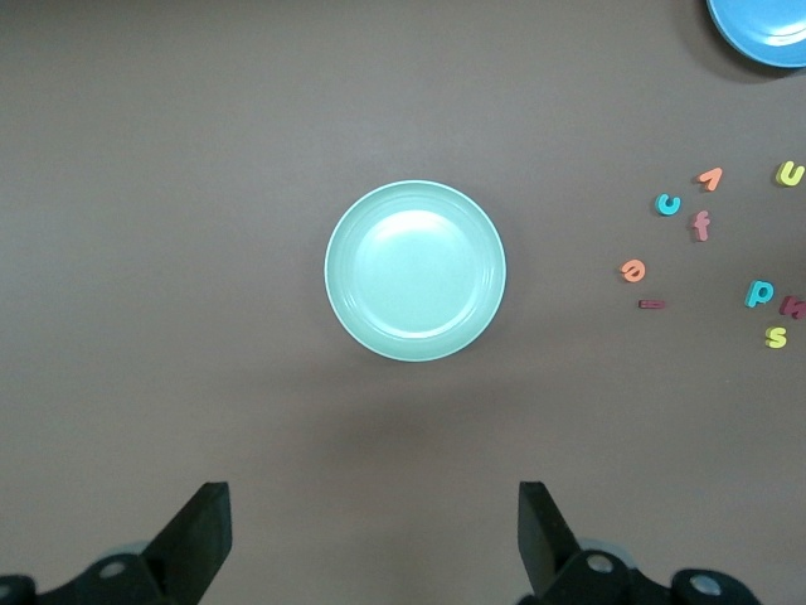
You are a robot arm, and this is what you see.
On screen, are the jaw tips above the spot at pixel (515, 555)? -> yes
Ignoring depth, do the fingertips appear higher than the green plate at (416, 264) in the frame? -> no
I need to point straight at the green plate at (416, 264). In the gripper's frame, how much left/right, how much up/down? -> 2.0 centimeters right and 7.7 centimeters up
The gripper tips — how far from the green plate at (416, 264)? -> 40.4 centimeters
